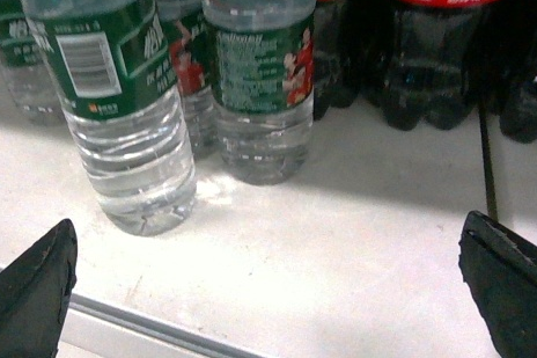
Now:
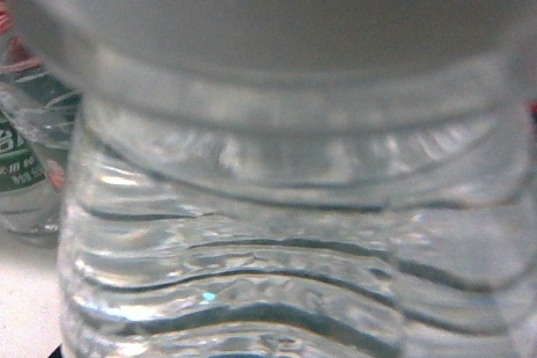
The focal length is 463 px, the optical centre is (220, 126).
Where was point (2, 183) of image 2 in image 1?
[18, 60]
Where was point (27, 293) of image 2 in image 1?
[26, 146]
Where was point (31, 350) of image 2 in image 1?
[22, 171]
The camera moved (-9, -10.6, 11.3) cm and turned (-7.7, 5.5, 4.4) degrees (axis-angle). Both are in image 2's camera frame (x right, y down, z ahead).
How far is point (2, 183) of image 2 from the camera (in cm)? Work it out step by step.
In image 1: (18, 60)
Lens distortion: small
Without the rotation = (18, 60) rotated by (7.7, -5.5, -4.4) degrees = (-51, 9)
Shift in y = 9 - 183 = -174 px
Pixels from centre = 9 - 126 = -117 px
Depth = (focal length · move down - pixels from centre · move ahead) / shift = (463 · (-10.6) - (-117) · 11.3) / (-174) = (-4907.8 - (-1322.1)) / (-174) = -3585.7 / (-174) = 20.6 cm
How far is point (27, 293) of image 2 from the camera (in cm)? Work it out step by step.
In image 1: (26, 146)
Lens distortion: small
Without the rotation = (26, 146) rotated by (7.7, -5.5, -4.4) degrees = (-29, 100)
Shift in y = 100 - 293 = -193 px
Pixels from centre = 100 - 126 = -26 px
Depth = (focal length · move down - pixels from centre · move ahead) / shift = (463 · (-10.6) - (-26) · 11.3) / (-193) = (-4907.8 - (-293.8)) / (-193) = -4614 / (-193) = 23.9 cm
